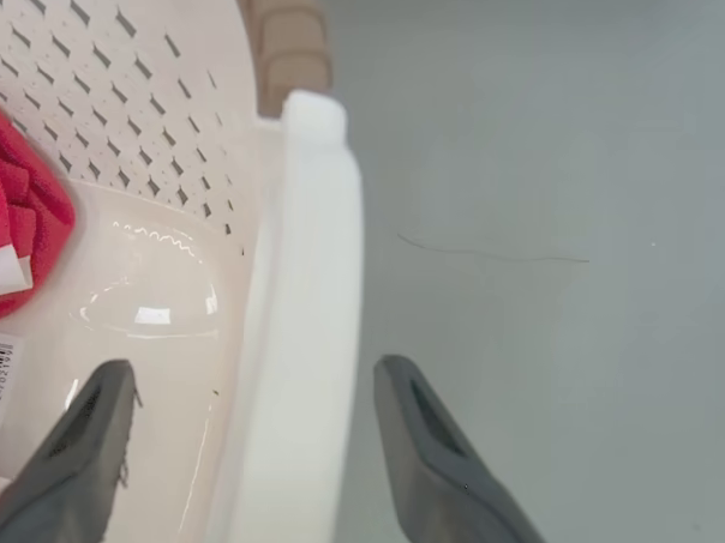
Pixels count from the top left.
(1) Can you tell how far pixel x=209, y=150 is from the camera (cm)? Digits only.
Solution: 15.6
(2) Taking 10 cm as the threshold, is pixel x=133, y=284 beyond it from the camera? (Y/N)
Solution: Y
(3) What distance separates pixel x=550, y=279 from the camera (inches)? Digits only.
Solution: 8.5
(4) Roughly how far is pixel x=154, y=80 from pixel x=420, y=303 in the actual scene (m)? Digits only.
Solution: 0.119
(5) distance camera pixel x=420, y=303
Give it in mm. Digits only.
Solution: 215
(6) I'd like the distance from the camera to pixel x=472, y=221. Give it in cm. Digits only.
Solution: 22.0
